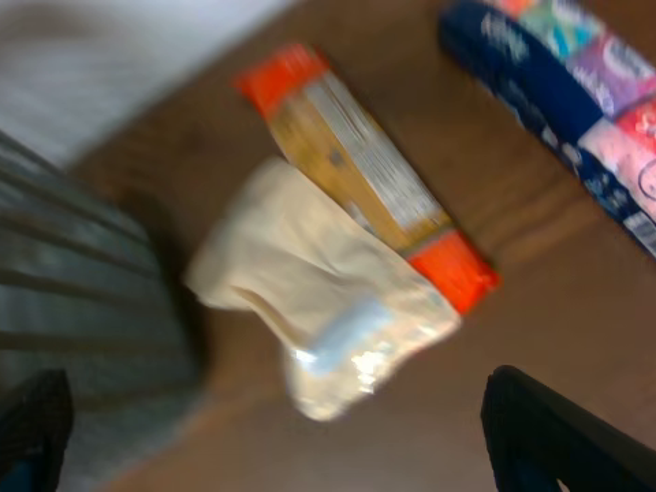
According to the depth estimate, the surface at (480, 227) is 0.384m from the camera.
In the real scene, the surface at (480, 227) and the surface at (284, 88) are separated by 0.215m, point to point.
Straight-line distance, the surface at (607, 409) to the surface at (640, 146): 0.185m.
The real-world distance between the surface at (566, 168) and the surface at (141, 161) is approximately 0.414m.
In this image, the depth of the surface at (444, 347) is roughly 0.371m.
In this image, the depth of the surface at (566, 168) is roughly 0.377m.
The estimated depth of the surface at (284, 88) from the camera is 0.413m.
